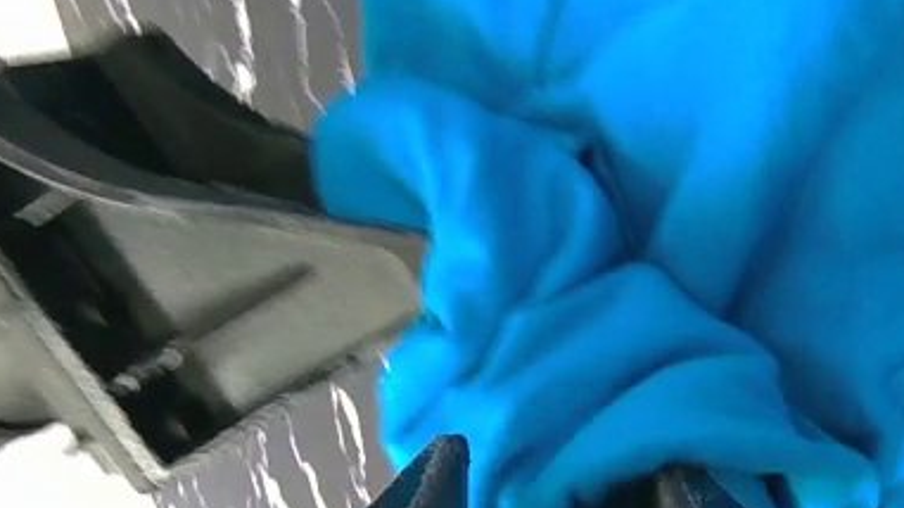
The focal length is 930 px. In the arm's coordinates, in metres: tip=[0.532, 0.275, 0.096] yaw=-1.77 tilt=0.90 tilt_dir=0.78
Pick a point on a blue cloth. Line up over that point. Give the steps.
Blue cloth: at (836, 117)
Where the gripper would land: (558, 459)
Error right in the image ≈ 0.005 m
Error up in the image ≈ 0.047 m
Image right, in the arm's axes = (cos(yaw), sin(yaw)) = (cos(-1.77), sin(-1.77)) = (-0.198, -0.980)
Image up, in the arm's axes = (-sin(yaw), cos(yaw)) = (0.980, -0.198)
Move = error right · image right + error up · image up = 0.005 · (-0.198, -0.980) + 0.047 · (0.980, -0.198) = (0.045, -0.014) m
Target = tip + move = (0.532, 0.275) + (0.045, -0.014) = (0.577, 0.261) m
Distance to move = √(0.045² + (-0.014)²) = 0.047 m
Already lined up (within 0.02 m)? 0.047 ≥ 0.02, so no
